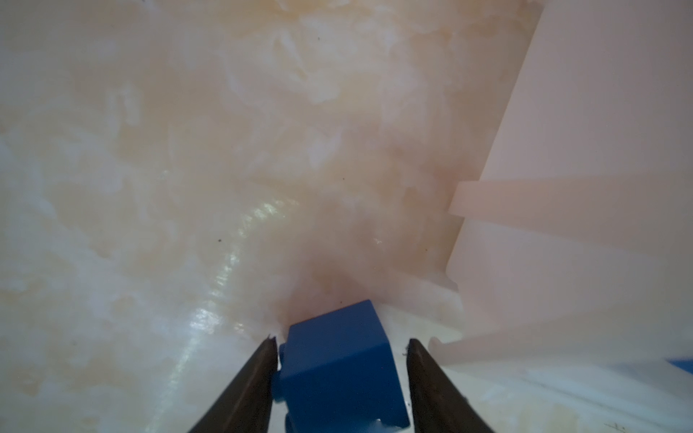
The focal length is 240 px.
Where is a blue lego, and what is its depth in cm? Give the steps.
Pixel: (335, 381)
Edge pixels: (272, 393), (393, 362)
Size in pixels = √((393 − 272)² + (393 − 362)²) = 125 px
Actual size ≈ 4.1 cm
Depth = focal length × actual size ÷ size in pixels = 240 × 4.1 ÷ 125 = 7.9 cm
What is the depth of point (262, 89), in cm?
10.1
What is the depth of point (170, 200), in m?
0.101
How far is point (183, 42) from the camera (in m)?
0.097
